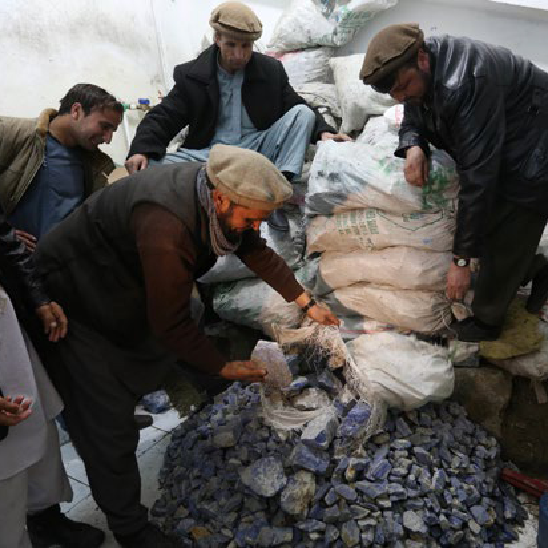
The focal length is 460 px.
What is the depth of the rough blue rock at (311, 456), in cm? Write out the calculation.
Opposite edges: (290, 451), (329, 466)
Physical size ≈ 15.1 cm
Apparent size = √((329 - 290)² + (466 - 451)²) = 42 px
Depth = focal length × physical size / apparent size = 460 × 15.1 / 42 = 165.4 cm
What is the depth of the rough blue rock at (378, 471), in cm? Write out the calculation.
Opposite edges: (365, 472), (390, 472)
Physical size ≈ 9.0 cm
Apparent size = 390 - 365 = 25 px
Depth = focal length × physical size / apparent size = 460 × 9.0 / 25 = 165.6 cm
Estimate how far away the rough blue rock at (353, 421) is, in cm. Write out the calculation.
Opposite edges: (368, 404), (340, 436)
Physical size ≈ 16.4 cm
Apparent size = √((368 - 340)² + (436 - 404)²) = 43 px
Depth = focal length × physical size / apparent size = 460 × 16.4 / 43 = 175.4 cm
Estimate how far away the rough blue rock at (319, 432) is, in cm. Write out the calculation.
Opposite edges: (327, 410), (316, 446)
Physical size ≈ 14.3 cm
Apparent size = √((327 - 316)² + (446 - 410)²) = 38 px
Depth = focal length × physical size / apparent size = 460 × 14.3 / 38 = 173.1 cm
